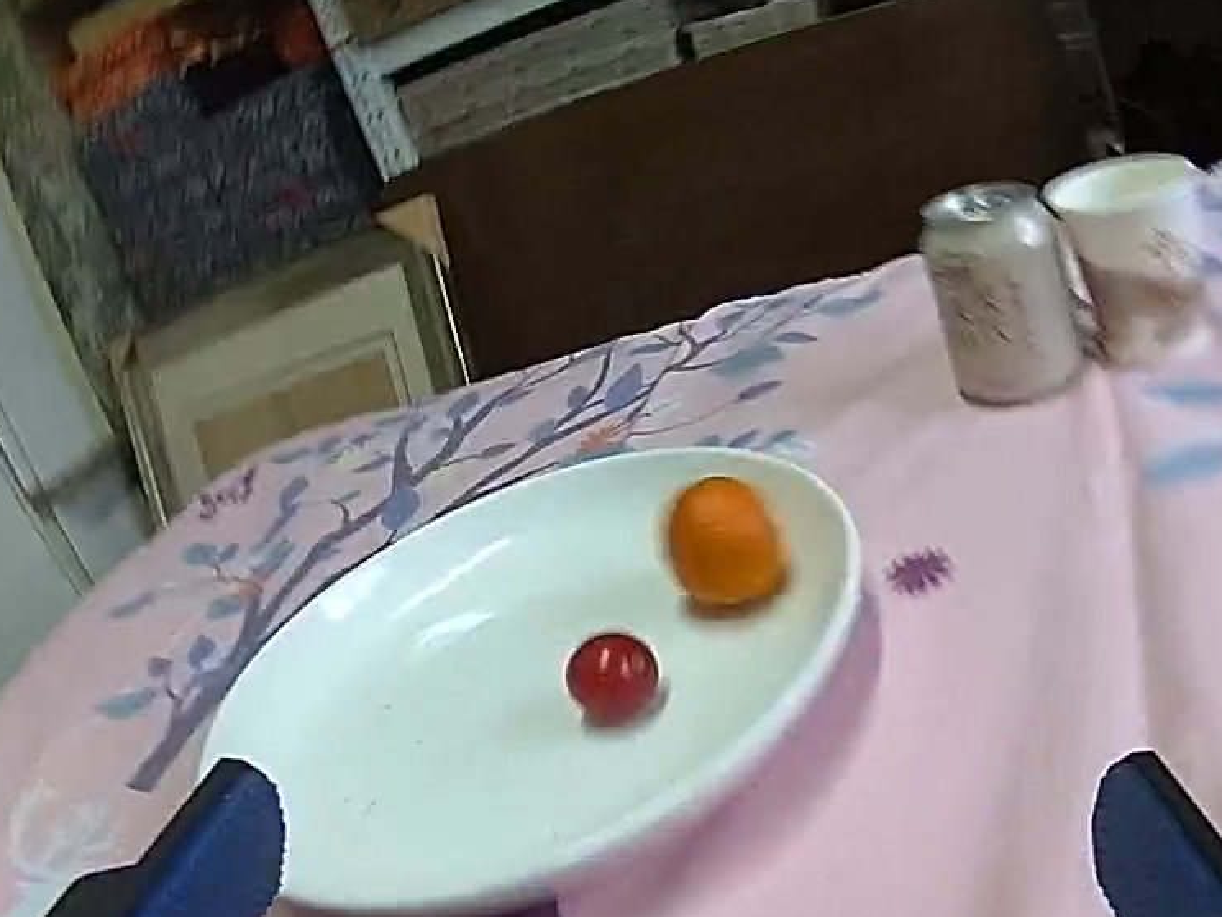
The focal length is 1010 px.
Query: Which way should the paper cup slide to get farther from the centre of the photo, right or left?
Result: right
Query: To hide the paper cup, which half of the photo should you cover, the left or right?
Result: right
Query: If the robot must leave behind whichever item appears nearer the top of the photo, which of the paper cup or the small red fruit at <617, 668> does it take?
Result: the small red fruit
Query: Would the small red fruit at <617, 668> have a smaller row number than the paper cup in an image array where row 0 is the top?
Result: no
